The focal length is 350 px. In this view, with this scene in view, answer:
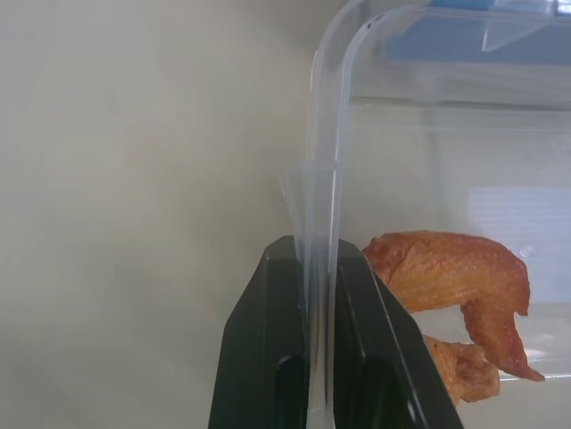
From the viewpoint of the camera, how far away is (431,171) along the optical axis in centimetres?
12.6

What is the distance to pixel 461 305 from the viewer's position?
0.114 meters

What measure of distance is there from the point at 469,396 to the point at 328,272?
7.0 centimetres

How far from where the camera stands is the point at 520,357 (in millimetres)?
113

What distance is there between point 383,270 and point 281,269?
41 mm

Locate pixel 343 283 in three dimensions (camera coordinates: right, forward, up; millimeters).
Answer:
(12, 71, -14)

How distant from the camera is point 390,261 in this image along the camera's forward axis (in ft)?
0.333

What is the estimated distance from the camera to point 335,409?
0.067m

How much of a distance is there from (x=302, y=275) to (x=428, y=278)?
5.0 centimetres

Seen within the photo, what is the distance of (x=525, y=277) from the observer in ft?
0.359

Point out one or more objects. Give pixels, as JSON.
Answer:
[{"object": "clear wall", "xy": [321, 215]}]

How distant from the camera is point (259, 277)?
72 millimetres

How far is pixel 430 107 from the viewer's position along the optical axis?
0.125 metres

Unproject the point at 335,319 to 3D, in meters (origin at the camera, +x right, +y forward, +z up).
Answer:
(0.010, 0.072, -0.021)
